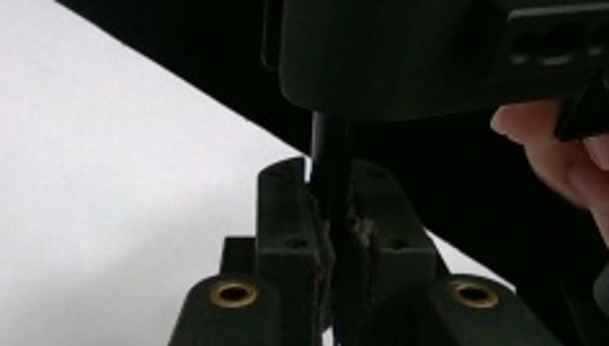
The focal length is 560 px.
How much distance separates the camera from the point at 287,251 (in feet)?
0.25

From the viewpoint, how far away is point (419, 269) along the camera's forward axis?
0.08 metres

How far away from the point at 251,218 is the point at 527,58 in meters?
0.30

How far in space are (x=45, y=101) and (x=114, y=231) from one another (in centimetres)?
12.2

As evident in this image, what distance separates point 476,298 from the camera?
0.247 feet

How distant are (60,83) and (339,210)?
344mm

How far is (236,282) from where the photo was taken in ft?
0.23

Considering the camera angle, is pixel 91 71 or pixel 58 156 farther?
pixel 91 71

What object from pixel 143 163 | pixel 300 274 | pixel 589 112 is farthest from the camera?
pixel 143 163

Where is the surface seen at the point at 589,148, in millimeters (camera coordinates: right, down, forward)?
(68, -6, 138)

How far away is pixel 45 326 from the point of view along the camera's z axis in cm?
22.6

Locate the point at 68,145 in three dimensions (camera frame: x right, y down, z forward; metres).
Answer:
(-0.144, -0.016, 0.332)

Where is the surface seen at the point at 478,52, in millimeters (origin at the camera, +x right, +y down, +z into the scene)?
(19, -13, 62)

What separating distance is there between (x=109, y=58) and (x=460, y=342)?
434 mm

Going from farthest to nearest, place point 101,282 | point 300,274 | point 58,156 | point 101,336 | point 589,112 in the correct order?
1. point 58,156
2. point 101,282
3. point 101,336
4. point 589,112
5. point 300,274

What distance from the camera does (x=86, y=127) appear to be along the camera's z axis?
14.00 inches

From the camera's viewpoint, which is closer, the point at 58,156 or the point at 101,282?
the point at 101,282

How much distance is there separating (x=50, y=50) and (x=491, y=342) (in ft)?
1.39

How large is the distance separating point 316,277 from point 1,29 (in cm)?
41.6

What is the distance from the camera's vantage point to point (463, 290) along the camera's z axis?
7.5 cm

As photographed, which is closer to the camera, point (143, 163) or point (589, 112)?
point (589, 112)

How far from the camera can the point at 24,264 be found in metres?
0.25

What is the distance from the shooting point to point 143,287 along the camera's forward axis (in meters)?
0.27
